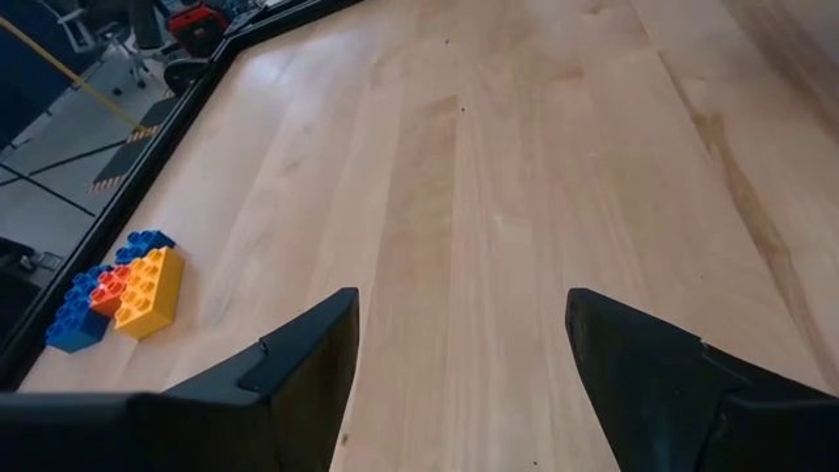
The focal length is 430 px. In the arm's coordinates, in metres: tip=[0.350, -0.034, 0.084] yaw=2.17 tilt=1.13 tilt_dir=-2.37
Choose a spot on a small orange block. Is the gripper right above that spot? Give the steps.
Small orange block: at (106, 303)
Where the gripper would land: (523, 430)
Gap right in the image ≈ -0.292 m
Gap up in the image ≈ 0.120 m
Image right, in the arm's axes = (cos(yaw), sin(yaw)) = (cos(2.17), sin(2.17)) = (-0.564, 0.826)
Image up, in the arm's axes = (-sin(yaw), cos(yaw)) = (-0.826, -0.564)
Move = gap right * image right + gap up * image up = -0.292 * (-0.564, 0.826) + 0.120 * (-0.826, -0.564) = (0.066, -0.309) m
New position = tip + move = (0.350, -0.034) + (0.066, -0.309) = (0.416, -0.343) m
Distance to move = sqrt(0.066^2 + (-0.309)^2) = 0.316 m
Lined up (within 0.02 m)? 0.316 >= 0.02, so no
